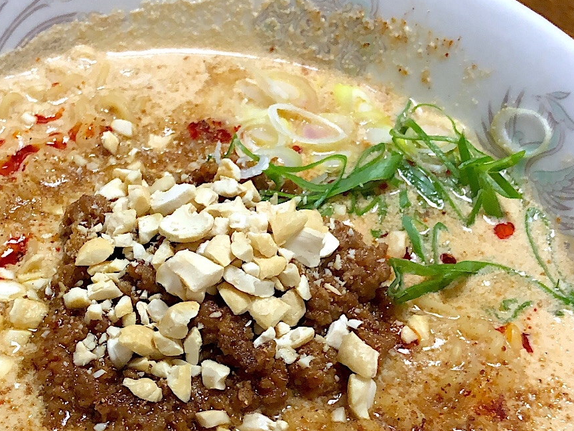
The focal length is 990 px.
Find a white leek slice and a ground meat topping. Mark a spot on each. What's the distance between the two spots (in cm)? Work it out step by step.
White leek slice: pixel (308, 126), depth ≈ 29.0 cm
Ground meat topping: pixel (204, 315), depth ≈ 21.9 cm
Difference in the image plane ≈ 6.7 cm
Depth difference = 29.0 - 21.9 = 7.1 cm
Total distance = √(difference in the image plane² + depth difference²) = √(6.7² + 7.1²) = 9.8 cm
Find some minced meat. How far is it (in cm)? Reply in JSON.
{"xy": [217, 343], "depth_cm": 21.9}
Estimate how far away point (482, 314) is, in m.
0.248
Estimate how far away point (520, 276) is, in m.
0.256
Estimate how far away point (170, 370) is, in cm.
21.8
